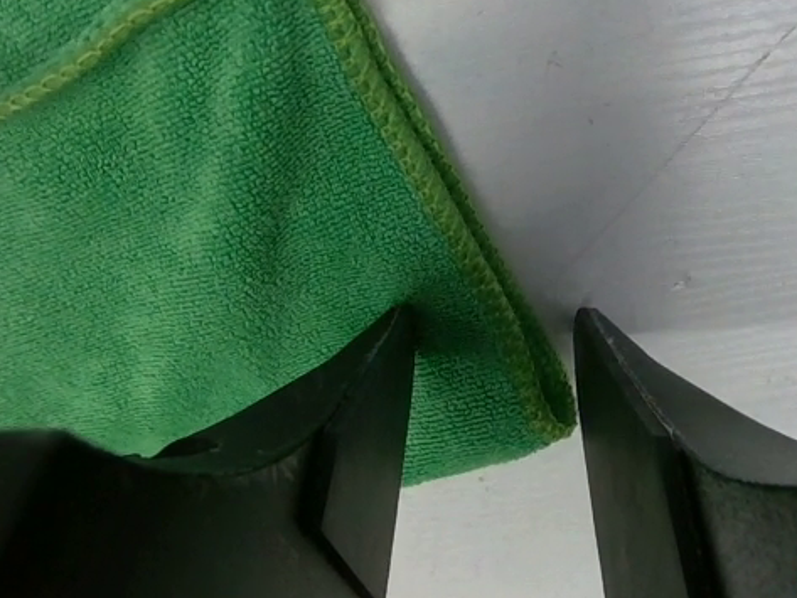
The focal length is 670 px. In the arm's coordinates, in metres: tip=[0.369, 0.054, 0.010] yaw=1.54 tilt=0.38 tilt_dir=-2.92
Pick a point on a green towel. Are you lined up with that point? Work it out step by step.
Green towel: pixel (203, 182)
Where the gripper would land: (492, 324)
Error right in the image: about -0.060 m
Error up in the image: about 0.033 m
Image right, in the arm's axes = (cos(yaw), sin(yaw)) = (cos(1.54), sin(1.54)) = (0.031, 1.000)
Image up, in the arm's axes = (-sin(yaw), cos(yaw)) = (-1.000, 0.031)
Move = error right * image right + error up * image up = -0.060 * (0.031, 1.000) + 0.033 * (-1.000, 0.031) = (-0.035, -0.059) m
Goal = tip + move = (0.369, 0.054) + (-0.035, -0.059) = (0.334, -0.005) m
Length of the move = sqrt((-0.035)^2 + (-0.059)^2) = 0.069 m
Lined up (within 0.02 m)? 0.069 >= 0.02, so no
